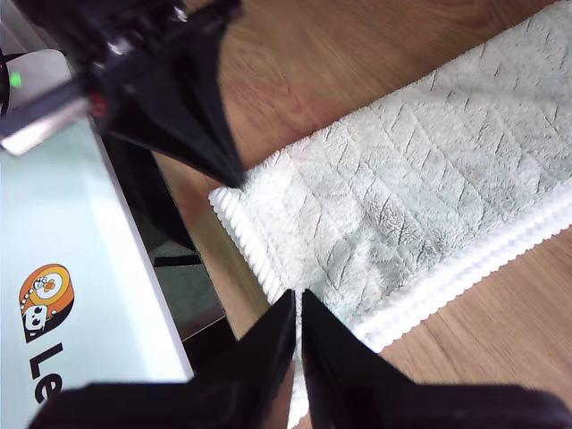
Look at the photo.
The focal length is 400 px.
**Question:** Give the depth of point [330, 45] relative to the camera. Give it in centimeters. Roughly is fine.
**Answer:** The camera is 34 centimeters from point [330, 45].

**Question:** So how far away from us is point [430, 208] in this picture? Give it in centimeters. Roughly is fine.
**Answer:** It's about 24 centimeters away.

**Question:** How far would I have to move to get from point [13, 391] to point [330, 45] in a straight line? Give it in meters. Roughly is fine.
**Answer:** I get 0.33 meters.

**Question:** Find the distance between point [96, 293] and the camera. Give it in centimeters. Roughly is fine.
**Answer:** The camera is 25 centimeters from point [96, 293].

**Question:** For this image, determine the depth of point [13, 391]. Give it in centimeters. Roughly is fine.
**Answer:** Close to 23 centimeters.

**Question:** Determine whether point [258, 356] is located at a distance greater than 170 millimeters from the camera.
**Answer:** No.

